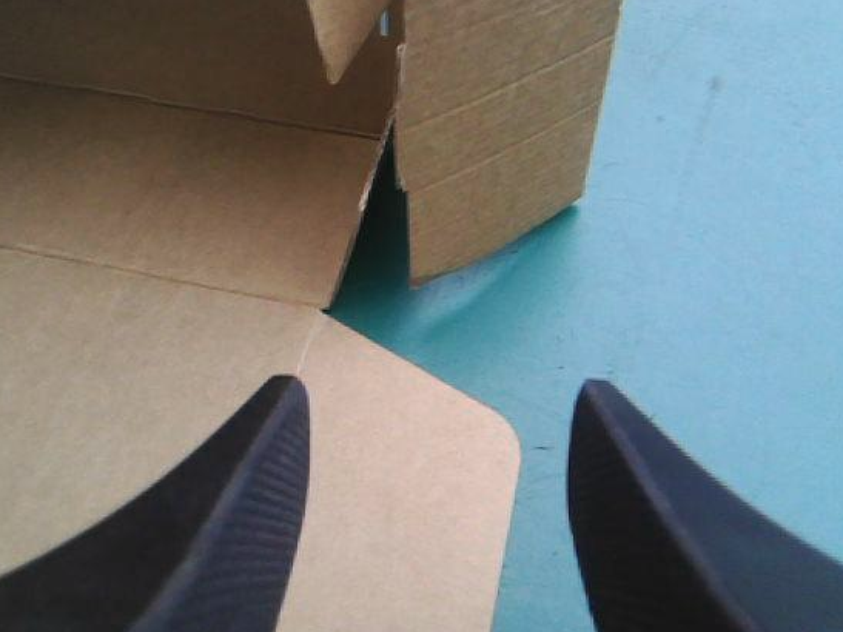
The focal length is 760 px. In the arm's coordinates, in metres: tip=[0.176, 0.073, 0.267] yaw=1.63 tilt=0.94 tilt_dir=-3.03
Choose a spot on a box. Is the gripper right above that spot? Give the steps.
Box: at (176, 77)
Spot straight below the gripper: (460, 596)
Offset right in the picture ≈ -0.139 m
Offset up in the picture ≈ 0.229 m
Picture right, in the arm's axes = (cos(yaw), sin(yaw)) = (cos(1.63), sin(1.63)) = (-0.059, 0.998)
Picture up, in the arm's axes = (-sin(yaw), cos(yaw)) = (-0.998, -0.059)
Move = offset right × picture right + offset up × picture up = -0.139 × (-0.059, 0.998) + 0.229 × (-0.998, -0.059) = (-0.220, -0.152) m
New position = tip + move = (0.176, 0.073) + (-0.220, -0.152) = (-0.044, -0.079) m
Distance to move = √((-0.220)² + (-0.152)²) = 0.267 m
Lined up (within 0.02 m)? 0.267 ≥ 0.02, so no
